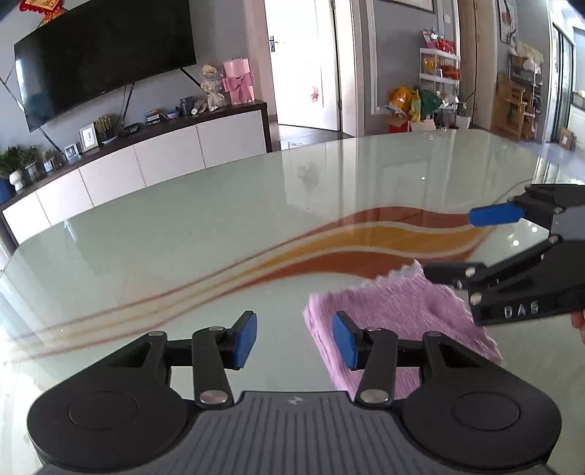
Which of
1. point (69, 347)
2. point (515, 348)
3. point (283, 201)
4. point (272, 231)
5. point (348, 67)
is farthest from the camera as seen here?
point (348, 67)

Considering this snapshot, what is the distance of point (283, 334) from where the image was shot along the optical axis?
0.691 ft

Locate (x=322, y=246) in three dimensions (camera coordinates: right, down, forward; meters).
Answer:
(0.031, -0.008, 0.293)

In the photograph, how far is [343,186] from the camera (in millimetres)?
400

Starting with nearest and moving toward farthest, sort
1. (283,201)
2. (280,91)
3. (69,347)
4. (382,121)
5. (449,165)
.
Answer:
1. (69,347)
2. (283,201)
3. (449,165)
4. (382,121)
5. (280,91)

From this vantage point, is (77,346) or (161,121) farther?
(161,121)

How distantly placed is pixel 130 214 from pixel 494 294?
49.0cm

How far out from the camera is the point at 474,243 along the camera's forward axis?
0.899 ft

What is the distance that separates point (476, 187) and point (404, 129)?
1901 millimetres

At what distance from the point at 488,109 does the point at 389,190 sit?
3.40m

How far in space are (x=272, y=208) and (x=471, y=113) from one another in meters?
3.48

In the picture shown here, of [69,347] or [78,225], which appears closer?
[69,347]

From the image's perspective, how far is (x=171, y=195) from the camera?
437 millimetres

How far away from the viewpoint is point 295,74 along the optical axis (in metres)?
2.21

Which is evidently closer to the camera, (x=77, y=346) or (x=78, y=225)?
(x=77, y=346)

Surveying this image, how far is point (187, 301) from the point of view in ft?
0.81

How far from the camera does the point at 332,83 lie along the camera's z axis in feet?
6.67

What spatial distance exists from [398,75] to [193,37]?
66.25 inches

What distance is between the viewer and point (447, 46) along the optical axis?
1626 mm

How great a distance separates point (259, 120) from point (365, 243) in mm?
1402

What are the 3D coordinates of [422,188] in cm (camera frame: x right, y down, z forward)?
(20.0, -10.2, 38.5)

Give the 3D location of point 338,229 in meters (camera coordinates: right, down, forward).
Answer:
(0.052, -0.029, 0.316)

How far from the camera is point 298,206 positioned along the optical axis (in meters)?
0.36
